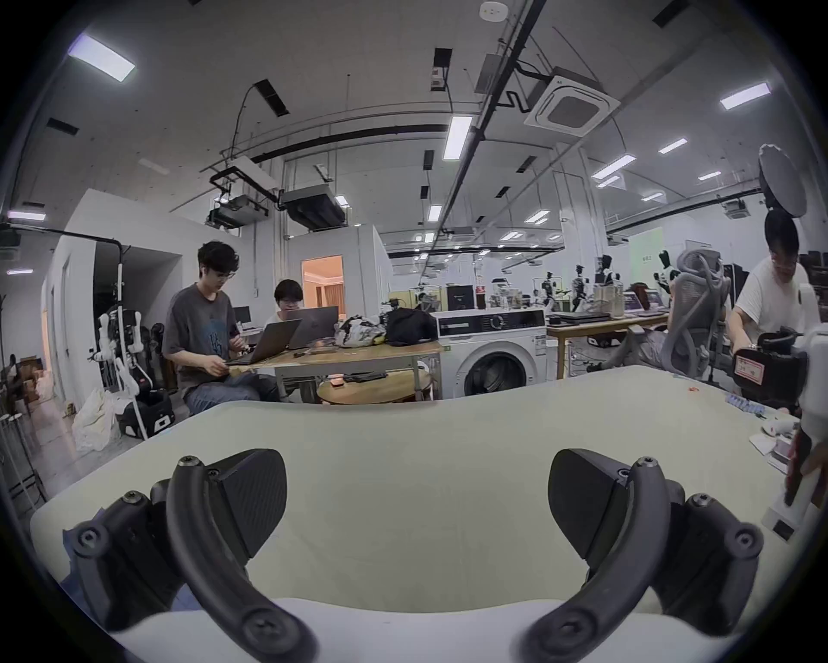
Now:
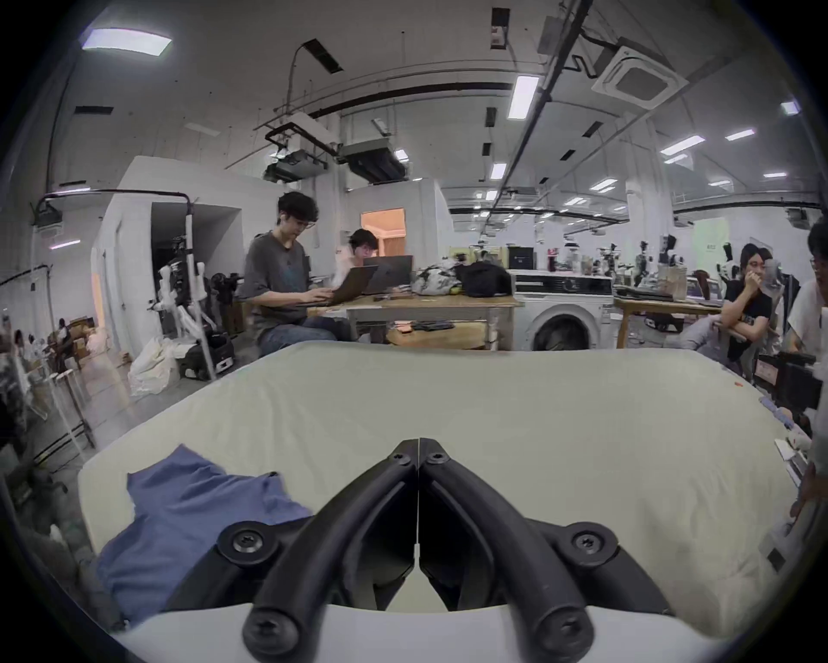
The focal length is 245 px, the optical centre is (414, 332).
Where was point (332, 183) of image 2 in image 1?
[272, 230]
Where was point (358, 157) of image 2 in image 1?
[297, 204]
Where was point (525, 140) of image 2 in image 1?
[460, 180]
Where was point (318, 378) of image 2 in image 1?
[231, 444]
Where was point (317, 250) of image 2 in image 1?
[256, 299]
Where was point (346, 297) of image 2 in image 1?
[267, 353]
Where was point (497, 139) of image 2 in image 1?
[434, 181]
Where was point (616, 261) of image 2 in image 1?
[553, 288]
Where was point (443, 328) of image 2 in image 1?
[376, 378]
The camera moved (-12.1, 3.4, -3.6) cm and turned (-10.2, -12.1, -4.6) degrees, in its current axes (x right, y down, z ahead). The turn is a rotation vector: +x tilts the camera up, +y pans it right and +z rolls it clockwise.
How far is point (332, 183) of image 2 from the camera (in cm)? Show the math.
Match in image 1: (272, 230)
Lens distortion: too large to triangulate
Depth by eye ≈ 506.6 cm
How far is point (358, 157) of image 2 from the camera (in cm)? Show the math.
Match in image 1: (297, 204)
Lens distortion: too large to triangulate
Depth by eye ≈ 416.0 cm
